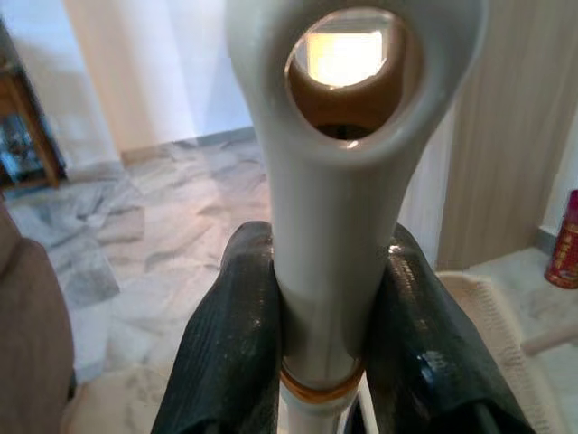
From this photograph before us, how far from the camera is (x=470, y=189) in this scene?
1.07 m

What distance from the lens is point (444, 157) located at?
3.349 ft

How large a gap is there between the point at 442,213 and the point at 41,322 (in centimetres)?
108.6

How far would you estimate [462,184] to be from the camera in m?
1.05

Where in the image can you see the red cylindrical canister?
[564, 252]

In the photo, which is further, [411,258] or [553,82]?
[553,82]

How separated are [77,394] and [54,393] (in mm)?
152

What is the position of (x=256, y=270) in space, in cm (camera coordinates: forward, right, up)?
(7.0, -0.7, -1.0)

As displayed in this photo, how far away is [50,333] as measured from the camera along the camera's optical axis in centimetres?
86.1

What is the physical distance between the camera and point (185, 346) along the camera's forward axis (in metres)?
0.06

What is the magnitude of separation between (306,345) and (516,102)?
44.56 inches

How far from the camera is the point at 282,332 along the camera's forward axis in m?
0.08

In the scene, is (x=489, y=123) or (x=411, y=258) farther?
(x=489, y=123)

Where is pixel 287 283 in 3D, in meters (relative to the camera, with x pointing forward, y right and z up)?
(0.067, -0.001, -0.012)

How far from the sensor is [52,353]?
85.2 centimetres

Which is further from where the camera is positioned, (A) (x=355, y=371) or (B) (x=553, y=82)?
(B) (x=553, y=82)

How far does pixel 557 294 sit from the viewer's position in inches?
43.31

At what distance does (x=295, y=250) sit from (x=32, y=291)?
1007mm
